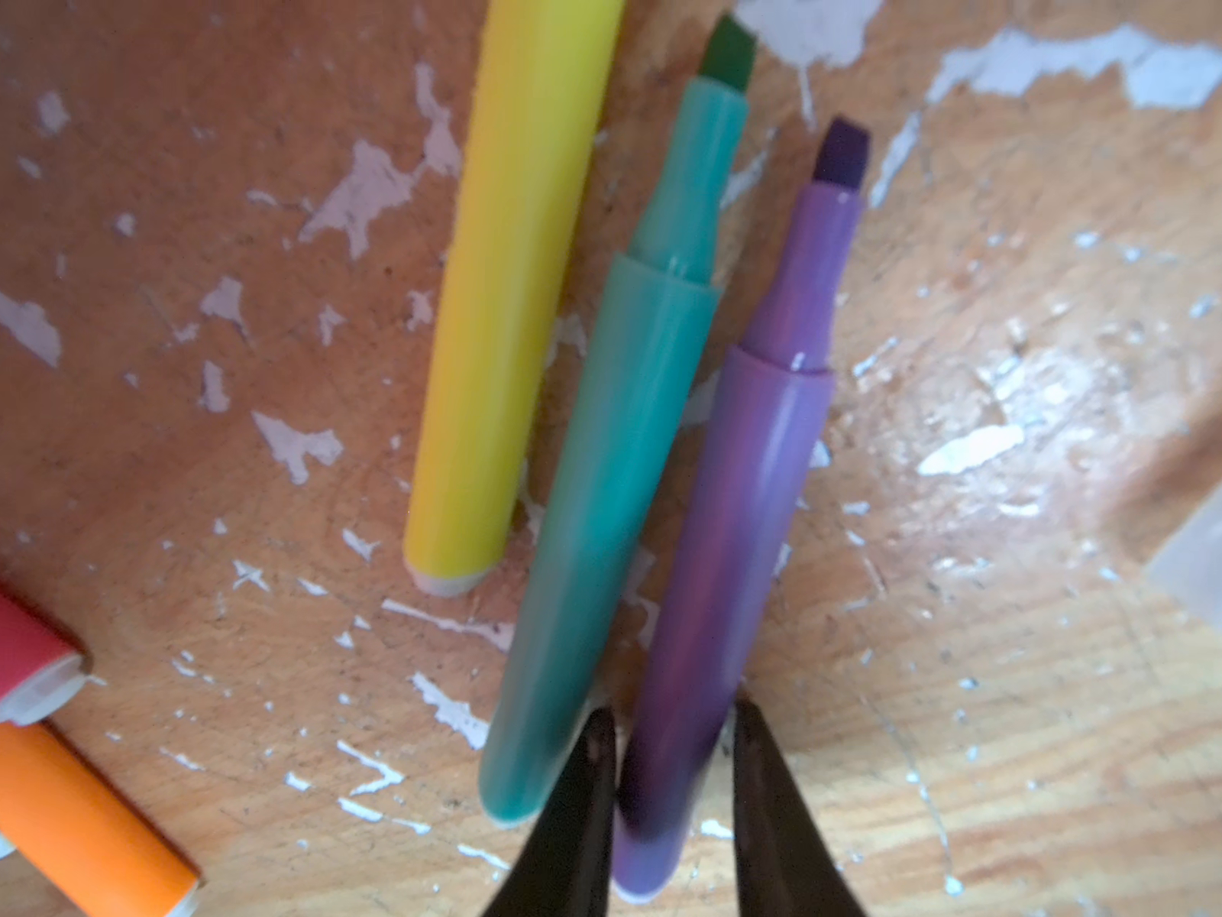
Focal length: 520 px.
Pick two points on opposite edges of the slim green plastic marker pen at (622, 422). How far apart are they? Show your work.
True span ≈ 1.4 cm
Endpoints: (574, 408), (674, 437)
Span in pixels = √((674 − 574)² + (437 − 408)²) = 104 px
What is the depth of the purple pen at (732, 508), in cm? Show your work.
True span ≈ 1.4 cm
Endpoints: (691, 497), (789, 524)
Span in pixels = √((789 − 691)² + (524 − 497)²) = 102 px
Depth = focal length × true span ÷ span in pixels = 520 × 1.4 ÷ 102 = 7.1 cm
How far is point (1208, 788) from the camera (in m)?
0.086
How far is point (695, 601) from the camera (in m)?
0.073
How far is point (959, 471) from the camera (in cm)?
7.7
